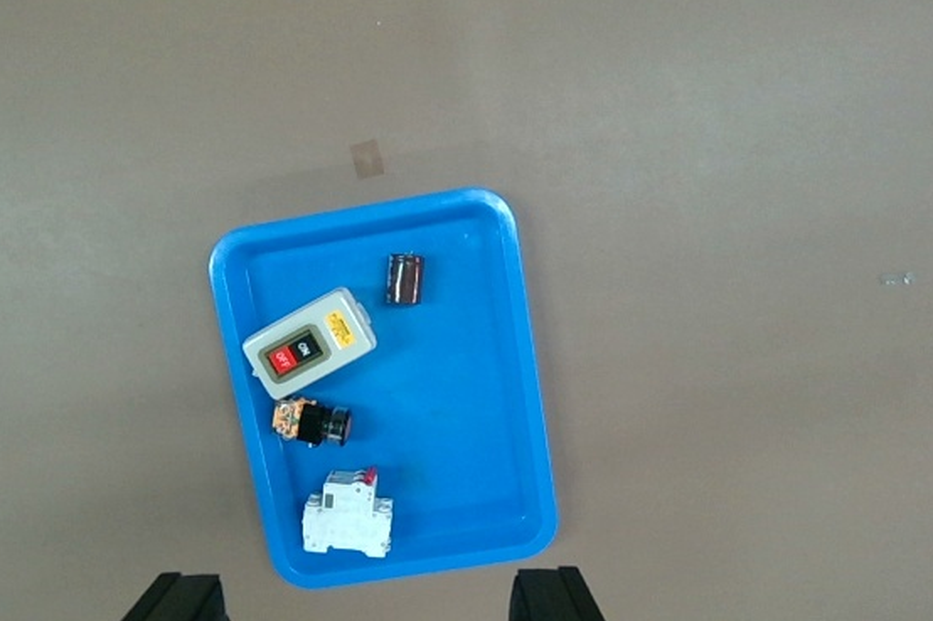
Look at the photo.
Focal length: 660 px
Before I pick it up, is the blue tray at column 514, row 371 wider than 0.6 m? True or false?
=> False.
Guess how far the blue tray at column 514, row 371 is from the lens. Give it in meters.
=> 0.576 m.
